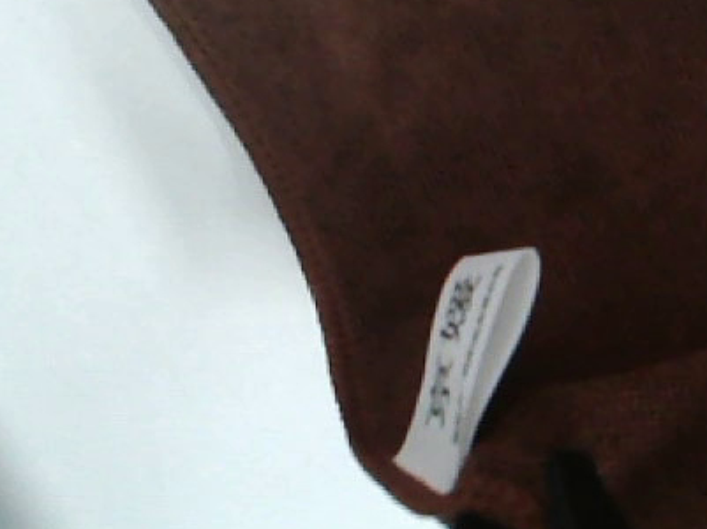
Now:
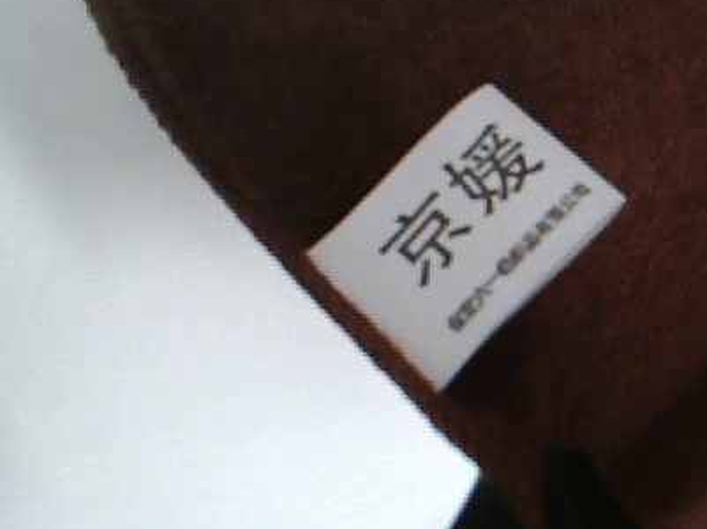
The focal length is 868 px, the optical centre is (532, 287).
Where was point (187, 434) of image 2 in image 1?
out of view
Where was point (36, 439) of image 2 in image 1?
out of view
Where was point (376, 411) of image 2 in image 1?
out of view
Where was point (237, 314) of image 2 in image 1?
out of view
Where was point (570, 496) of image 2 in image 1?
on the gripper
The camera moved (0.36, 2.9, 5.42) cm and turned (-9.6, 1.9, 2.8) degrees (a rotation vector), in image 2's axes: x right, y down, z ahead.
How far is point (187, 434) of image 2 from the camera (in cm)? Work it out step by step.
In image 1: out of view, so can't triangulate
Depth by eye ≈ 17.0 cm
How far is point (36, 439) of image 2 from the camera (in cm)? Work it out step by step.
In image 1: out of view, so can't triangulate
Depth by eye ≈ 16.8 cm
